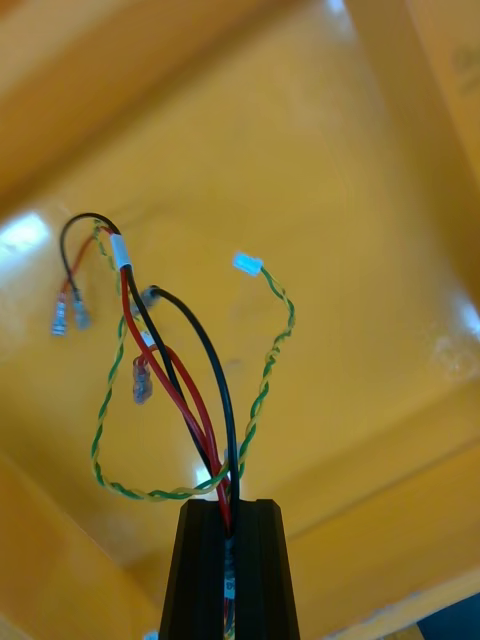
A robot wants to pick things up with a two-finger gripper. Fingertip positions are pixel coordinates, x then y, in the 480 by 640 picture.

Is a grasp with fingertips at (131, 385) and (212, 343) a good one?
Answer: Yes

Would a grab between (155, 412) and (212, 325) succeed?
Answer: Yes

